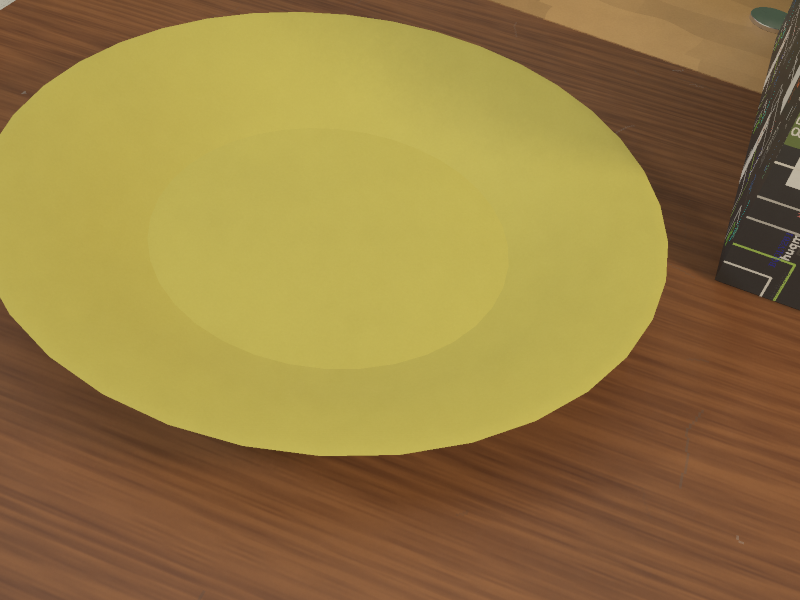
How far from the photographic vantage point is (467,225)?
0.824ft

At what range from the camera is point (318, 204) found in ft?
0.820

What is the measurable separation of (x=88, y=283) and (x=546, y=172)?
0.130 meters

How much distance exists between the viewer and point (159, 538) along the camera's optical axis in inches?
7.01

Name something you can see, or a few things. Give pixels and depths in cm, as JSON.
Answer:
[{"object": "plate", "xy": [325, 234], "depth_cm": 24.2}]

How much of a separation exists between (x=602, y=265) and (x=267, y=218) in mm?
90

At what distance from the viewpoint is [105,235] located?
0.224 meters

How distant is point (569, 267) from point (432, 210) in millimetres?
44

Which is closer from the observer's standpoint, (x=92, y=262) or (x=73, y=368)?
(x=73, y=368)

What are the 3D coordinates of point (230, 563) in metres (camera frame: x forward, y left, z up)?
(0.176, 0.033, -0.052)

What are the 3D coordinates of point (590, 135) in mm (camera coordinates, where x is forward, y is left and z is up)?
(260, -55, 48)

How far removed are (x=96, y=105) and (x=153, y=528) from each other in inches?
4.93

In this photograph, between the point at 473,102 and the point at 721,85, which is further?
the point at 721,85

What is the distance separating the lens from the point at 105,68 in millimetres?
254

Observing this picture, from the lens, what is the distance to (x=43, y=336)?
0.596 ft

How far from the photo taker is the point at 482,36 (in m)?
0.336

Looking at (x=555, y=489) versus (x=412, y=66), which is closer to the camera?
(x=555, y=489)

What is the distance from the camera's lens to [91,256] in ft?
0.708
